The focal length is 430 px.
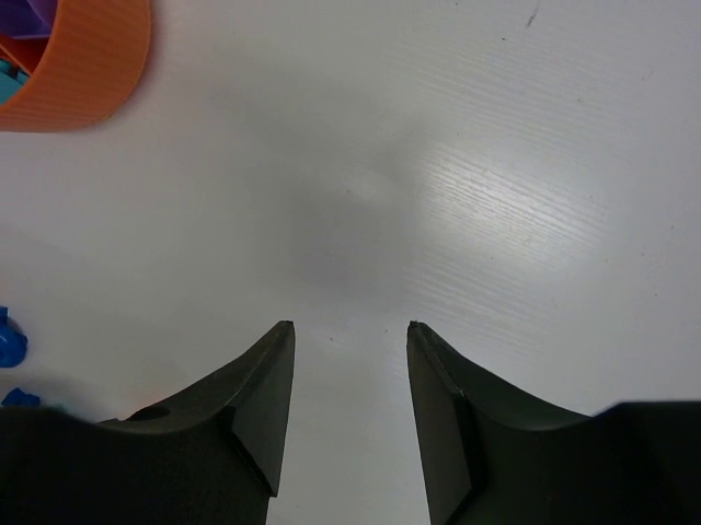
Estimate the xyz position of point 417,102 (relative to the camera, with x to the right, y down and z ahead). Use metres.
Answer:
(0.038, -0.106, 0.274)

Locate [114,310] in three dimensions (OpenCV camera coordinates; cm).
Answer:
(-18.8, 3.3, 33.0)

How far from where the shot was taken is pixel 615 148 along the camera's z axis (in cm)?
26.9

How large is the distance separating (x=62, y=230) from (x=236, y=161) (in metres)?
0.147

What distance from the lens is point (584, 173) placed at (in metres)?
0.274

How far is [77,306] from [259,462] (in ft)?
1.027

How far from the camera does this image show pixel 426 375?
0.363ft

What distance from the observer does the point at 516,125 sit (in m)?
0.271

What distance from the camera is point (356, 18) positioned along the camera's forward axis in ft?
0.871

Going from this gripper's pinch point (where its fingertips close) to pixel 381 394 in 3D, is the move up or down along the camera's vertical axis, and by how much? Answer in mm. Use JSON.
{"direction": "down", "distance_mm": 74}

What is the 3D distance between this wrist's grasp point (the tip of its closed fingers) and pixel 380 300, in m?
0.159

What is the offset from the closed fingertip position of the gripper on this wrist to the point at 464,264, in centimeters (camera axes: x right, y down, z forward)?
(7.6, -2.4, 14.6)

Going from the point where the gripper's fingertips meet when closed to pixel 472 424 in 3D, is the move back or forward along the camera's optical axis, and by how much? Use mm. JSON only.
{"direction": "back", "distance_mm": 78}

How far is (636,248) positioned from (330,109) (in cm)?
22.2

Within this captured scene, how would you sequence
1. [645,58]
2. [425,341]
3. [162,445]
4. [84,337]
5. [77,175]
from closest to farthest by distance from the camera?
[162,445] → [425,341] → [645,58] → [77,175] → [84,337]

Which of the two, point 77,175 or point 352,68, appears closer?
point 352,68

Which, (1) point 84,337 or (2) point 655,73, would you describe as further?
(1) point 84,337

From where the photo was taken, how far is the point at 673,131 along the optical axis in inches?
10.39

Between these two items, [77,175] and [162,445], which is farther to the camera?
[77,175]

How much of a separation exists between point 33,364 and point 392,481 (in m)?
0.308

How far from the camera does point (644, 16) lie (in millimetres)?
251

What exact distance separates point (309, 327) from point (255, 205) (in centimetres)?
9.6

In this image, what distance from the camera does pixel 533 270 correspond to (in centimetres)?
29.2

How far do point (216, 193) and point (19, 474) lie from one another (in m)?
0.287

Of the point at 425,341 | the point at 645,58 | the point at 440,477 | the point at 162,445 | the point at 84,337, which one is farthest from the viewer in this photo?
the point at 84,337

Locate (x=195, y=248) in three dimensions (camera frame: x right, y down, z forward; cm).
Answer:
(-11.8, -1.4, 31.2)

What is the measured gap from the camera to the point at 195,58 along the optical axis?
280 mm
